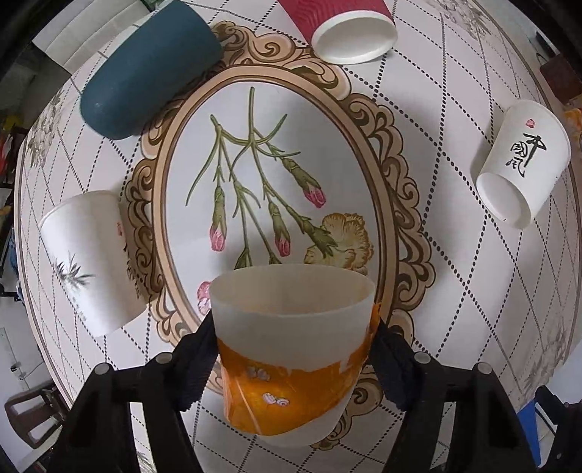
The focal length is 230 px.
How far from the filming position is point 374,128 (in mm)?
139

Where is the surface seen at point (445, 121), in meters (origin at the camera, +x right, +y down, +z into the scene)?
(0.119, -0.092, 0.135)

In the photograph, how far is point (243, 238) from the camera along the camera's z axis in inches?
5.75

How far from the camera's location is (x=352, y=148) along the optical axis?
0.462 feet

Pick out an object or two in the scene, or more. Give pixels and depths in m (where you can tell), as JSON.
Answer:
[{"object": "orange-banded white paper cup", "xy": [290, 355], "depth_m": 0.070}, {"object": "tablecloth", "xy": [460, 86]}]

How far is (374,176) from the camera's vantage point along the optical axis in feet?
0.461

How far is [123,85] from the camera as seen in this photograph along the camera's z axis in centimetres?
9.8

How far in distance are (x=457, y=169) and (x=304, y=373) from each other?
168 millimetres

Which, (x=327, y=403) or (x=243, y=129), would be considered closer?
(x=327, y=403)

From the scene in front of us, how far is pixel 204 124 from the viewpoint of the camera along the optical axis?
5.75 inches

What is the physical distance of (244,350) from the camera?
0.241 feet

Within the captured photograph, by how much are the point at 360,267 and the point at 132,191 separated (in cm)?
18.0

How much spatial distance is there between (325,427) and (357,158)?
15.5 cm

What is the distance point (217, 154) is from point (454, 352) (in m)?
0.238

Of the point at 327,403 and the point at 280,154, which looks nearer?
the point at 327,403

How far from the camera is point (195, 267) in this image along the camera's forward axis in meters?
0.149

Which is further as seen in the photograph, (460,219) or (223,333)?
(460,219)

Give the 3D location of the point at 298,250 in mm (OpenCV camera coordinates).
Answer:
(4, 9, 144)
